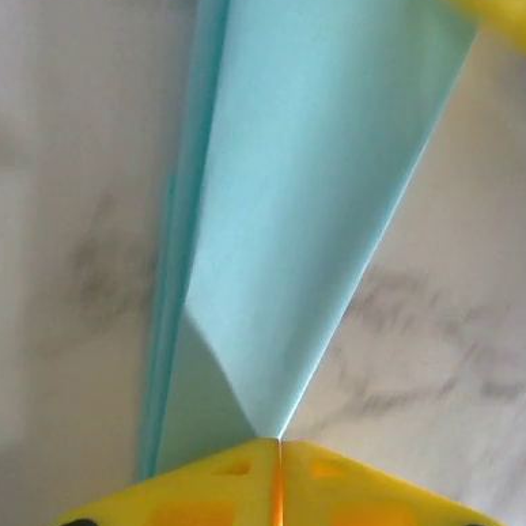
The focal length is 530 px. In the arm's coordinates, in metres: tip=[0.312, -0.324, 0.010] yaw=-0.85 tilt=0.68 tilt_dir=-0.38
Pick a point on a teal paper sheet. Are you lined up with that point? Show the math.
Teal paper sheet: at (322, 78)
Spot straight below the gripper: (279, 469)
Gap right in the image ≈ 0.007 m
Gap up in the image ≈ 0.066 m
Image right, in the arm's axes = (cos(yaw), sin(yaw)) = (cos(-0.85), sin(-0.85)) = (0.660, -0.751)
Image up, in the arm's axes = (-sin(yaw), cos(yaw)) = (0.751, 0.660)
Move = gap right × image right + gap up × image up = 0.007 × (0.660, -0.751) + 0.066 × (0.751, 0.660) = (0.054, 0.038) m
Target = tip + move = (0.312, -0.324) + (0.054, 0.038) = (0.366, -0.286) m
Length of the move = √(0.054² + 0.038²) = 0.066 m
Lined up (within 0.02 m)? 0.066 ≥ 0.02, so no
